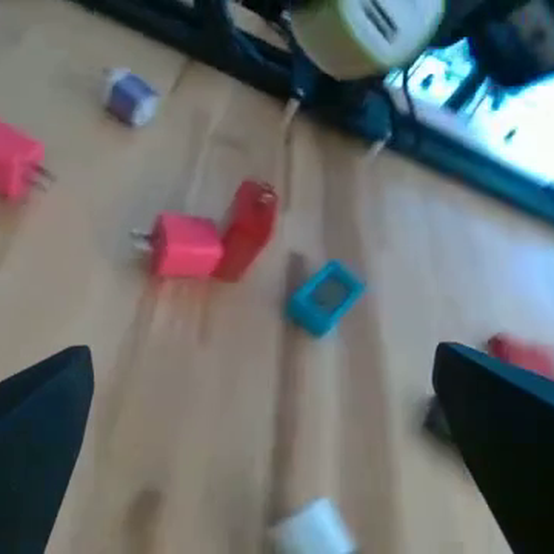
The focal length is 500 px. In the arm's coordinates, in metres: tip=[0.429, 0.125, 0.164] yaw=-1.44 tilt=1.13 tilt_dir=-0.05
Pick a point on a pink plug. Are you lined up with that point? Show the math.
Pink plug: at (3, 154)
Going straight down, the gripper lands at: (120, 548)
Error right in the picture ≈ -0.109 m
Error up in the picture ≈ 0.193 m
Picture right, in the arm's axes = (cos(yaw), sin(yaw)) = (cos(-1.44), sin(-1.44)) = (0.130, -0.991)
Picture up, in the arm's axes = (-sin(yaw), cos(yaw)) = (0.991, 0.130)
Move = error right · picture right + error up · picture up = -0.109 · (0.130, -0.991) + 0.193 · (0.991, 0.130) = (0.177, 0.133) m
Goal = tip + move = (0.429, 0.125) + (0.177, 0.133) = (0.606, 0.258) m
Length of the move = √(0.177² + 0.133²) = 0.221 m
Lined up (within 0.02 m)? 0.221 ≥ 0.02, so no
